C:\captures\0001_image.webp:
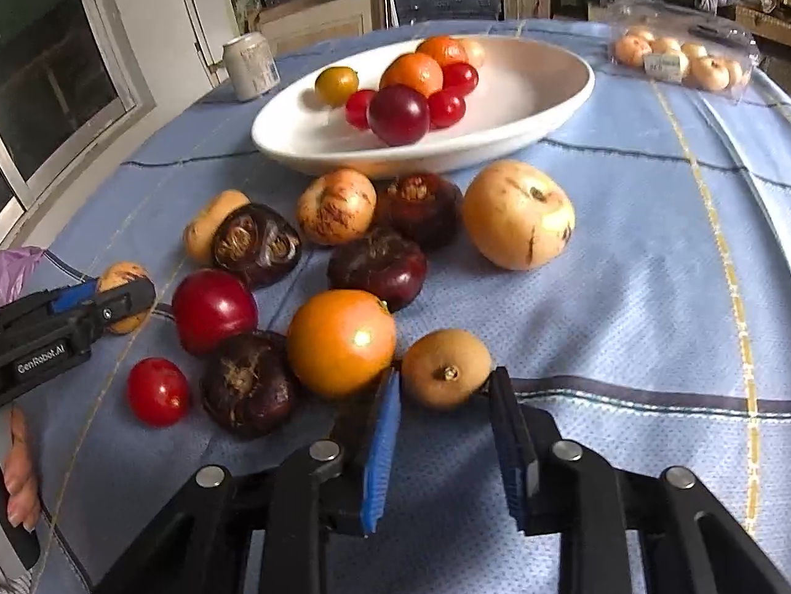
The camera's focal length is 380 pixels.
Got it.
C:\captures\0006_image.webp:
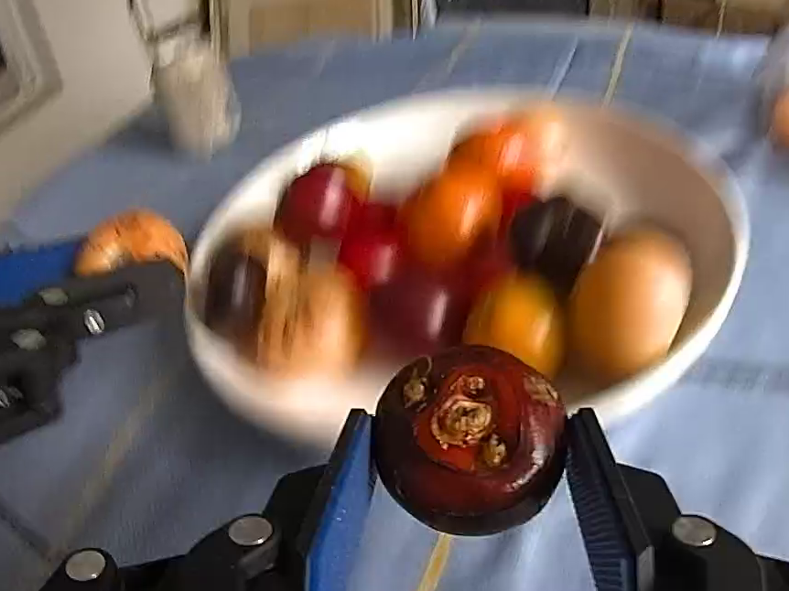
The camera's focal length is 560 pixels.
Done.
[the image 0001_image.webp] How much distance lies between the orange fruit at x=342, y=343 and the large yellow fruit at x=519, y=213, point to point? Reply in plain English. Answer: The large yellow fruit at x=519, y=213 lies at a distance from the orange fruit at x=342, y=343 of about 79 millimeters.
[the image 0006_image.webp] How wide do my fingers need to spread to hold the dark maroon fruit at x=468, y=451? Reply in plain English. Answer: A grasp on the dark maroon fruit at x=468, y=451 requires a jaw opening of about 39 millimeters.
